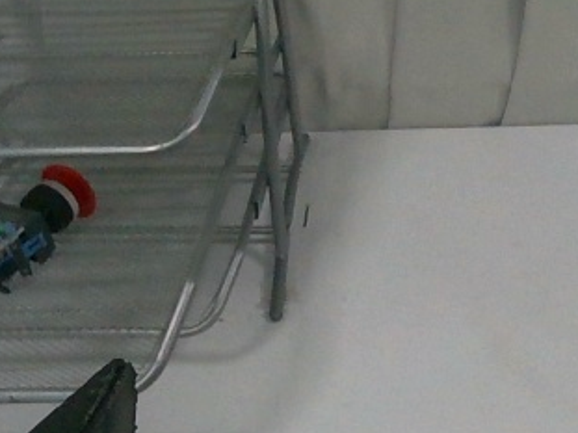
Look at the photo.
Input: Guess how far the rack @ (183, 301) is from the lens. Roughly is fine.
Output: From the viewpoint of this photo, the rack @ (183, 301) is 384 millimetres away.
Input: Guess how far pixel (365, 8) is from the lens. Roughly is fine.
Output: From the viewpoint of this photo, pixel (365, 8) is 672 millimetres away.
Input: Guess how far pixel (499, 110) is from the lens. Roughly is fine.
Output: From the viewpoint of this photo, pixel (499, 110) is 716 millimetres away.
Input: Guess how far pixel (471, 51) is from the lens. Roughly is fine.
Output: From the viewpoint of this photo, pixel (471, 51) is 683 millimetres away.
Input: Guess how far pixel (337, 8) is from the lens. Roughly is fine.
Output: From the viewpoint of this photo, pixel (337, 8) is 675 millimetres away.
